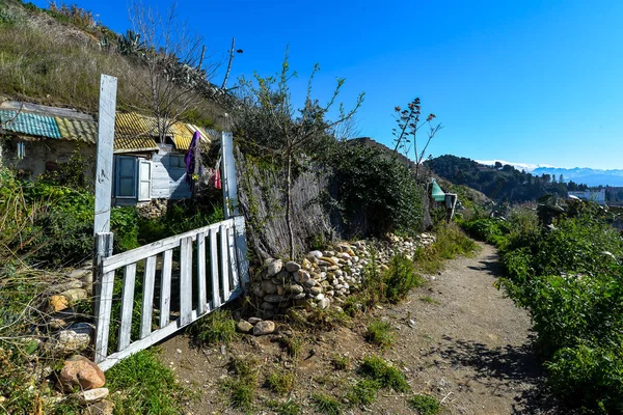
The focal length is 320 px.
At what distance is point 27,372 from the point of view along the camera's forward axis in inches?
84.4

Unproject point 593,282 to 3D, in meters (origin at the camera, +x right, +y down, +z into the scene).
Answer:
(3.25, 0.87, 3.68)

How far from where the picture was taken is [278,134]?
6.87 meters

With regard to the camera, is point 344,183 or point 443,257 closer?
point 344,183

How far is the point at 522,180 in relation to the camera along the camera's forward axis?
1267 inches

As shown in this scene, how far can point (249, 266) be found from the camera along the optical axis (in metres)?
4.40

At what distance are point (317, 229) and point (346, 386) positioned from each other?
263 centimetres

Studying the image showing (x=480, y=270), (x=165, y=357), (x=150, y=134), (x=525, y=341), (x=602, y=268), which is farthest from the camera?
(x=150, y=134)

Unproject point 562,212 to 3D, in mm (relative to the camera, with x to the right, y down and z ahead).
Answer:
(7645, 142, 9734)

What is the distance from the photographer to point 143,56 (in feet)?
43.6

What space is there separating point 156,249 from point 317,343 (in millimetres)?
2044

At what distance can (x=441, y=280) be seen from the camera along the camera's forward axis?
6.53 meters

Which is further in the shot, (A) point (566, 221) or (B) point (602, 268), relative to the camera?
(A) point (566, 221)

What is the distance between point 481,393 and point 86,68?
1592 cm

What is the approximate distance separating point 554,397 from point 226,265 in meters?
3.64

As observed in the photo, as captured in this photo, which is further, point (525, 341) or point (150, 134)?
point (150, 134)

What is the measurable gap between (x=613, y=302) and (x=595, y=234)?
4112 mm

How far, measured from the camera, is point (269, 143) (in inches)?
266

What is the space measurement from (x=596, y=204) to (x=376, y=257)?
7152mm

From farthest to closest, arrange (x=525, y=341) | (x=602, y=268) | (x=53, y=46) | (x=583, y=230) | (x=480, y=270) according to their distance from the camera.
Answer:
(x=53, y=46)
(x=480, y=270)
(x=583, y=230)
(x=602, y=268)
(x=525, y=341)

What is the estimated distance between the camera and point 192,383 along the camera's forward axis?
2908 millimetres

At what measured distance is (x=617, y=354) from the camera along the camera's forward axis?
2.81 meters

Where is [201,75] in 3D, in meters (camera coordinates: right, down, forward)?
(-4.54, -5.48, 13.23)
